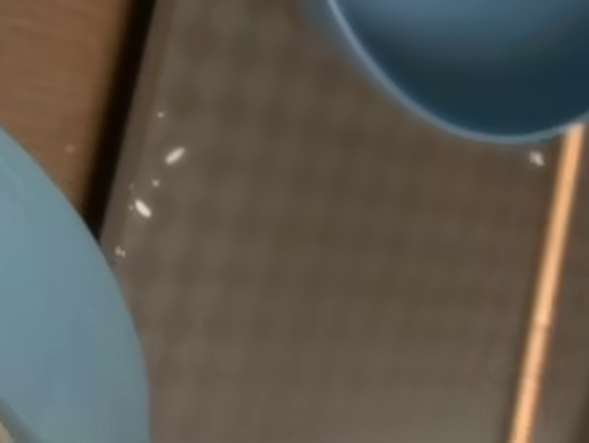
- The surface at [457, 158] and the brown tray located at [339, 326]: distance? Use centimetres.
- 7.8 cm
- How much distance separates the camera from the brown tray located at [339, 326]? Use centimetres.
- 32.9 cm
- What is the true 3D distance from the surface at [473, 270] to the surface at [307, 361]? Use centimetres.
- 8.6 cm
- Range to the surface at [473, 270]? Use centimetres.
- 36.9 cm
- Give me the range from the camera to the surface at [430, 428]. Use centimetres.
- 37.9 cm
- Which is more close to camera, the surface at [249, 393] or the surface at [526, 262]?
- the surface at [249, 393]
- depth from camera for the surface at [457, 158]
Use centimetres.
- 34.5 cm
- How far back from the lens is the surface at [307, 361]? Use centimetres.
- 32.4 cm
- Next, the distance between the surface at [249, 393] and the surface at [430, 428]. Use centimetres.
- 10.3 cm
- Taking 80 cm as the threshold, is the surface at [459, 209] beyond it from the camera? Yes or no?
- no
